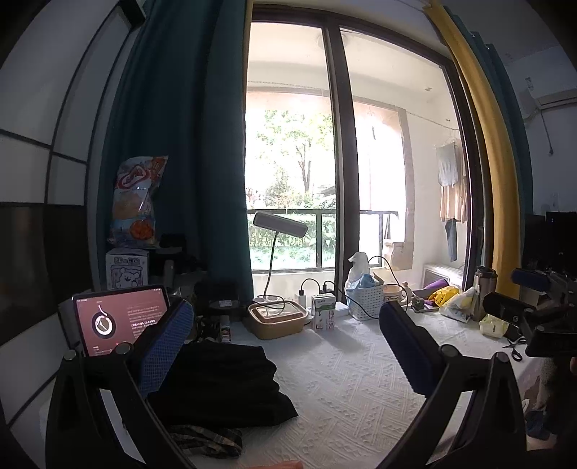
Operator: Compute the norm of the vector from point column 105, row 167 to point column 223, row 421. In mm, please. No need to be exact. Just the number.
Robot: 710
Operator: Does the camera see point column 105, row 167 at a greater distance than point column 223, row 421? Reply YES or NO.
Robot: YES
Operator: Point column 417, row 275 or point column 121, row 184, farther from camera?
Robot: point column 417, row 275
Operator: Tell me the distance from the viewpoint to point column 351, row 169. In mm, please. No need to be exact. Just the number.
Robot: 823
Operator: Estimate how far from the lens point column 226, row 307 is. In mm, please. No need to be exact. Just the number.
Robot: 540
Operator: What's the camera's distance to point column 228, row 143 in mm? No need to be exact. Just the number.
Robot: 530
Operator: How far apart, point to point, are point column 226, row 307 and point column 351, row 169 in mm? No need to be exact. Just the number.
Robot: 677
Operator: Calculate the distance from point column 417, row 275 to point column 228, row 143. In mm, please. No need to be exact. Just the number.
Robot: 2482
